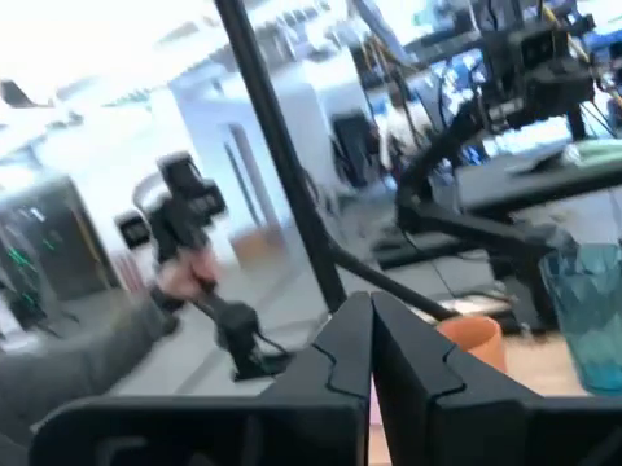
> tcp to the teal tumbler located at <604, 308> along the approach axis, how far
It's 28 cm.
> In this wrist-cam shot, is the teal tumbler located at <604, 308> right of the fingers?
yes
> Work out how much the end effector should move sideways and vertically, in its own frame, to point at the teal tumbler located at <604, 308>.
You'd move 27 cm to the right and 17 cm down.
